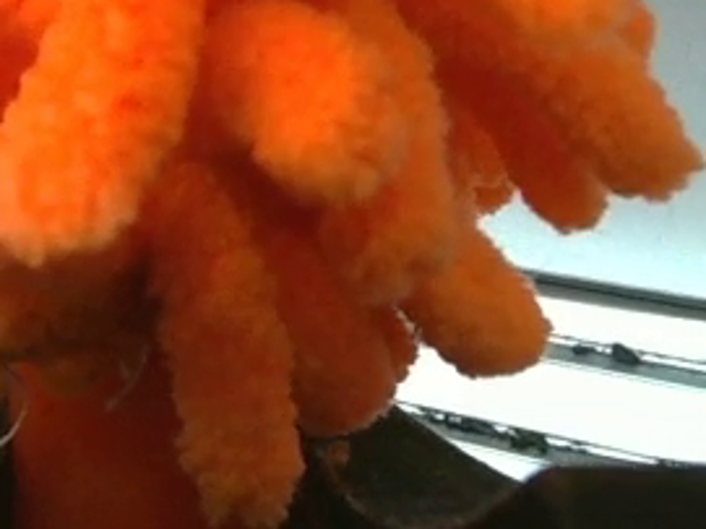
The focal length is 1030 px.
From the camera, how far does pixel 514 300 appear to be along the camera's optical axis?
0.277 feet

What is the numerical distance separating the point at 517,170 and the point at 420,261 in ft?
0.060

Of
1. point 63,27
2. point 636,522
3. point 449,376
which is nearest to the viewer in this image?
point 636,522

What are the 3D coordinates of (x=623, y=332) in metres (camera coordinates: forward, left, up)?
(0.298, -0.071, -0.017)

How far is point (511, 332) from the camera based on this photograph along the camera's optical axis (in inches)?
3.33

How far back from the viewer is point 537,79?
3.20 inches

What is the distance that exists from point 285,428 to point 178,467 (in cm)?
1.7

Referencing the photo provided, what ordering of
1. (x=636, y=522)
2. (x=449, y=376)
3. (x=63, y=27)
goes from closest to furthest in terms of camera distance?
(x=636, y=522) < (x=63, y=27) < (x=449, y=376)

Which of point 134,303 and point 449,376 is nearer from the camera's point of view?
point 134,303

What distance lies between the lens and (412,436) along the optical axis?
0.093 m

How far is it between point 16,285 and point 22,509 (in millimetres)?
26

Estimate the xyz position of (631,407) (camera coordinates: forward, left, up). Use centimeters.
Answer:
(30.1, -7.4, -3.8)

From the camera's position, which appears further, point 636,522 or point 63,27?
point 63,27

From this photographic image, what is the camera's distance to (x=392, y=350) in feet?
0.286

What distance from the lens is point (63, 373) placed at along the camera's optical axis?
0.082m

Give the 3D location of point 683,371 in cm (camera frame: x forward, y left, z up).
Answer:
(29.6, -8.6, -2.7)

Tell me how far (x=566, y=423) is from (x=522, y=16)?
9.60 inches

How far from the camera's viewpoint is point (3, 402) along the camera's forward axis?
8.9 cm

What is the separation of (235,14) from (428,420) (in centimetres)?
25.9

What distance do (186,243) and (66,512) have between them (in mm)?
31

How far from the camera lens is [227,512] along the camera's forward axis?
0.243 feet

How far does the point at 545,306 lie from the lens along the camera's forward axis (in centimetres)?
30.0
